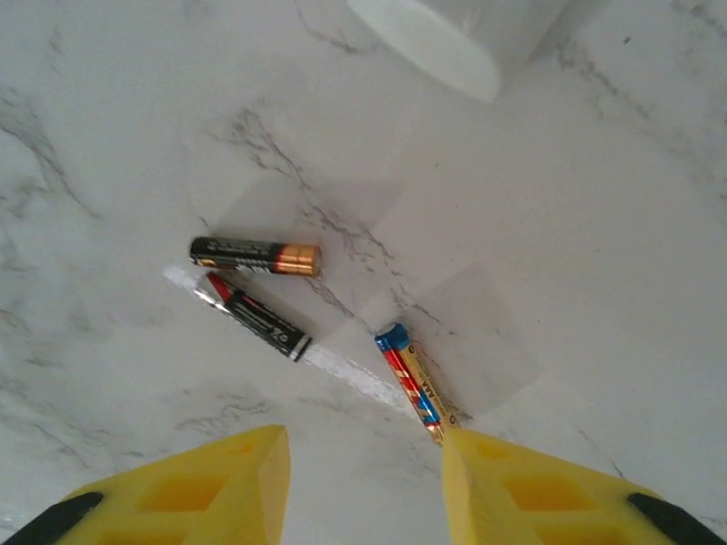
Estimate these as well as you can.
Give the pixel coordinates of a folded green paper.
not visible
